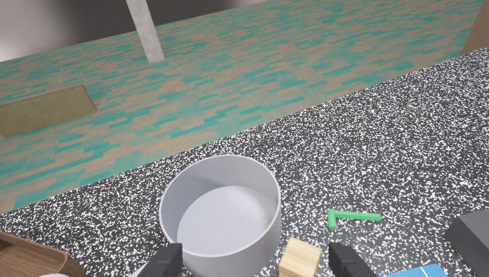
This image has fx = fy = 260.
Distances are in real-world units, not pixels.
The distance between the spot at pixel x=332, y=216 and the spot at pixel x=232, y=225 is 9.3 centimetres.
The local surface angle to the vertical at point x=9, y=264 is 90 degrees.
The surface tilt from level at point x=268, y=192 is 89 degrees.
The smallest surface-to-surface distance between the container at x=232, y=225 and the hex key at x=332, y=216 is 4.2 centimetres.
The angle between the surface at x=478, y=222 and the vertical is 90 degrees.
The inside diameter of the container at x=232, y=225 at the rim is 9.7 centimetres.
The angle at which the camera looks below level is 40 degrees.
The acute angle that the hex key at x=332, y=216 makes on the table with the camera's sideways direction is 9 degrees.
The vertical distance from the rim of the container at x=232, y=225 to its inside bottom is 4.5 centimetres.
